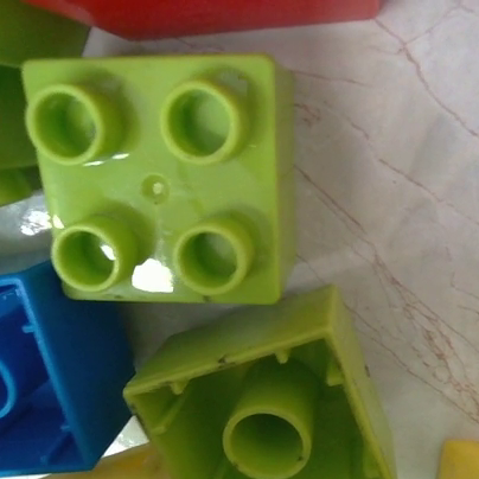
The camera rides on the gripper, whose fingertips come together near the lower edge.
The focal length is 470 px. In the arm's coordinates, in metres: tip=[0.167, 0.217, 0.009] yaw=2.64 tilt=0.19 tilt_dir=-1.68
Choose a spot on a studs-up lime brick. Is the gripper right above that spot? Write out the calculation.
Studs-up lime brick: at (159, 178)
Going straight down, the gripper lands at: (314, 461)
Offset right in the image ≈ -0.019 m
Offset up in the image ≈ 0.057 m
Image right, in the arm's axes = (cos(yaw), sin(yaw)) = (cos(2.64), sin(2.64)) = (-0.877, 0.481)
Image up, in the arm's axes = (-sin(yaw), cos(yaw)) = (-0.481, -0.877)
Move = offset right × image right + offset up × image up = -0.019 × (-0.877, 0.481) + 0.057 × (-0.481, -0.877) = (-0.011, -0.059) m
New position = tip + move = (0.167, 0.217) + (-0.011, -0.059) = (0.156, 0.158) m
Distance to move = √((-0.011)² + (-0.059)²) = 0.060 m
Lined up (within 0.02 m)? 0.060 ≥ 0.02, so no
